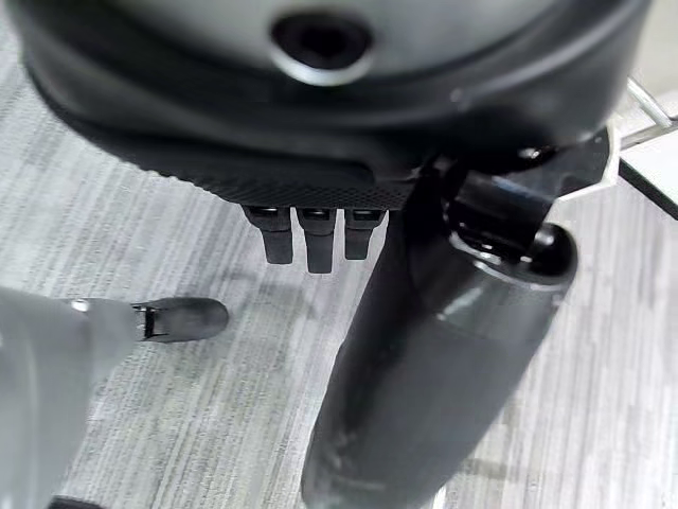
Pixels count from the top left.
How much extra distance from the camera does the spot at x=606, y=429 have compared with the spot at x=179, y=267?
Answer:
Roughly 382 millimeters.
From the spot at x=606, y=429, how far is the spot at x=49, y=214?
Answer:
Roughly 1380 millimeters.
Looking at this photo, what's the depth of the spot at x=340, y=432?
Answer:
Roughly 79 millimeters.
